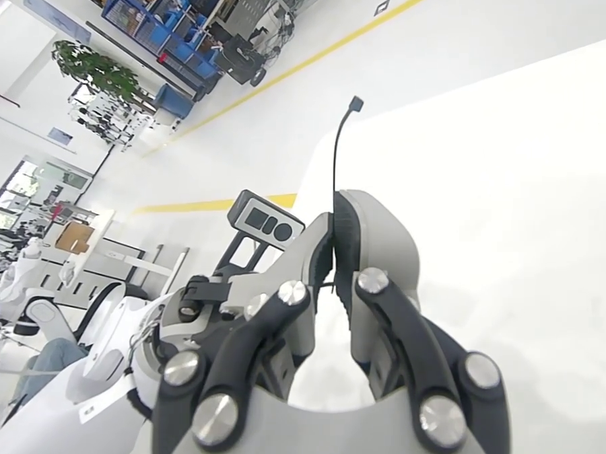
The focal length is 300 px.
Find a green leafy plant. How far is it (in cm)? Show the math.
Position in the image: (79, 61)
Opposite edges: (89, 87), (105, 56)
Apparent size = sqrt((105 - 89)**2 + (87 - 56)**2) = 35 px
Physical size ~ 55.2 cm
Distance = focal length * physical size / apparent size = 300 * 55.2 / 35 = 473.1 cm
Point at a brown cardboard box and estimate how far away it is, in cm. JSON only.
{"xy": [73, 239], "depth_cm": 238.1}
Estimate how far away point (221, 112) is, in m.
4.056
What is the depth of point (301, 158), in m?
2.159
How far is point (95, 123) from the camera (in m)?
5.437
